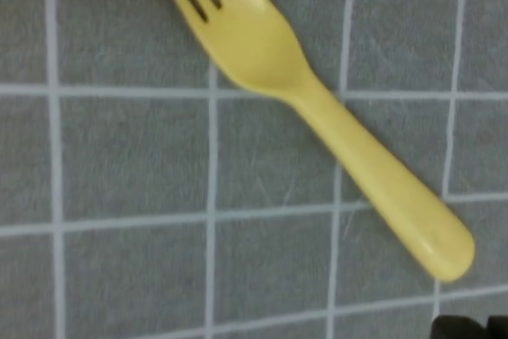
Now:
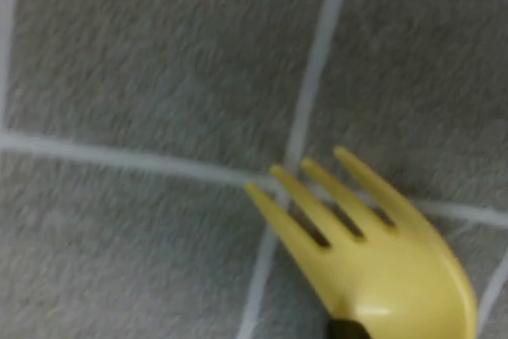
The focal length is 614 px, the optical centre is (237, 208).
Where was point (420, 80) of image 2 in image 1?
out of view
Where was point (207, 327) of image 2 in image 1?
[190, 62]
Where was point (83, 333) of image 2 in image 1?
[117, 71]
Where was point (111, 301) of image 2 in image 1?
[131, 48]
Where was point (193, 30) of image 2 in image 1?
out of view
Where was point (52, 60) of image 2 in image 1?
out of view
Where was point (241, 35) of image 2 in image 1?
out of view
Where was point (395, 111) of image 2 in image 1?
out of view
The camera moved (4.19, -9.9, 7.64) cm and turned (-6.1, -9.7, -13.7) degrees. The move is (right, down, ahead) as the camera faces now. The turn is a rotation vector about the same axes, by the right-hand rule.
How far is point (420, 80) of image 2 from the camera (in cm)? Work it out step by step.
In image 1: out of view, so can't triangulate
Depth by eye ≈ 12.8 cm
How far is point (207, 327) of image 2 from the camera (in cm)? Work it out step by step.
In image 1: (190, 62)
Lens distortion: small
Corrected for the turn = (190, 62) rotated by (6.1, 9.7, 13.7) degrees = (339, -5)
Shift in y = -5 - 327 = -332 px
Pixels from centre = -5 - 208 = -213 px
Depth = (focal length · move down - pixels from centre · move ahead) / shift = (614 · (-9.9) - (-213) · 7.64) / (-332) = (-6078.6 - (-1627.32)) / (-332) = -4451.28 / (-332) = 13.4 cm
